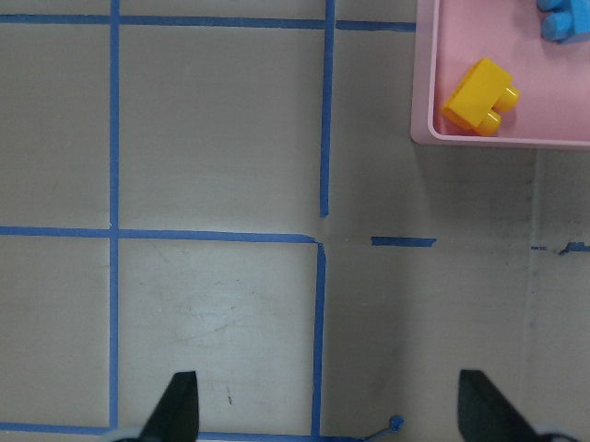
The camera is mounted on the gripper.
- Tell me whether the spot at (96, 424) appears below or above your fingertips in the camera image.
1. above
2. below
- 2
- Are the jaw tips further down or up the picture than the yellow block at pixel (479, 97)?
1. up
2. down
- 2
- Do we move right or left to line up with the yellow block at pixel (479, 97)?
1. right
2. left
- 1
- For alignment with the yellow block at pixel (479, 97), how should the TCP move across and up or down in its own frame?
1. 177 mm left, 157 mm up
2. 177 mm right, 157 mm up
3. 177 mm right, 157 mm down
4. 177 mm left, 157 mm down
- 2
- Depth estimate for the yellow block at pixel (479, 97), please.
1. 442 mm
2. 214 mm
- 1
